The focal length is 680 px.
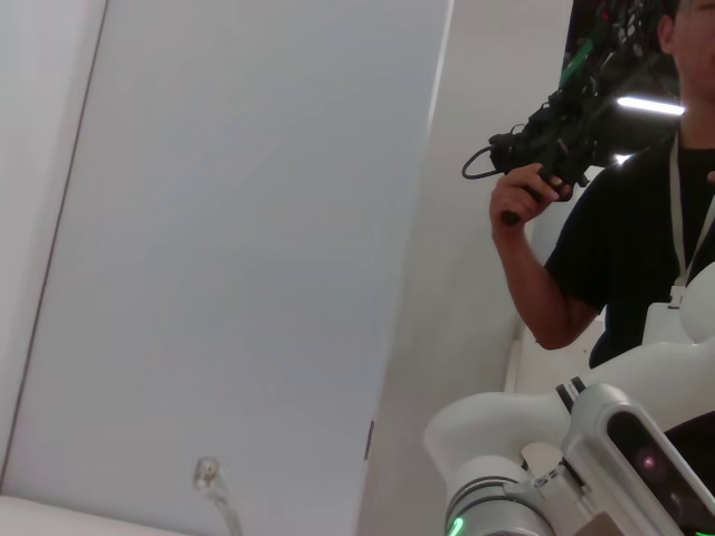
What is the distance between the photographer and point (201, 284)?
727 mm

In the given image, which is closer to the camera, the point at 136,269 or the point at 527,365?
the point at 136,269

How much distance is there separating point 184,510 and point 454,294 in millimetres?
875

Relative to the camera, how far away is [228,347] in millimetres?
721

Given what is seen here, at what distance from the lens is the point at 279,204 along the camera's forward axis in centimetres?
73.3

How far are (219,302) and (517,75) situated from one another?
1038 mm

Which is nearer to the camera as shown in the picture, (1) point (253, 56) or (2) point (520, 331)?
(1) point (253, 56)

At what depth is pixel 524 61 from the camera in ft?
4.94

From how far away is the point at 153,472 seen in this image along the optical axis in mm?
712

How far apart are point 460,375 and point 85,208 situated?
93.0 cm

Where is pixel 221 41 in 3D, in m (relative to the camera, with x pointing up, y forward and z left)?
(0.251, 0.748, 0.140)

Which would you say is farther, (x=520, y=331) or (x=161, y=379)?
(x=520, y=331)

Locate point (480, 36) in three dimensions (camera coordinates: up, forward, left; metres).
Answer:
(0.520, 1.514, -0.289)

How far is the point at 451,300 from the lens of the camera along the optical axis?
1463 mm

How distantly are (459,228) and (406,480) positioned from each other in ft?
1.80

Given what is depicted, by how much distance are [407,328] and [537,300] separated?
479 mm

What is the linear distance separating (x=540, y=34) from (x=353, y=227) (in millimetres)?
1004

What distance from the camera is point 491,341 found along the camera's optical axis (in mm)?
1455

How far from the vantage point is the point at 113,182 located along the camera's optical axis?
736 millimetres

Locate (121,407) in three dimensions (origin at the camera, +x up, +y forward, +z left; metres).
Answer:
(-0.142, 0.717, 0.239)

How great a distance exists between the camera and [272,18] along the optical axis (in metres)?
0.75
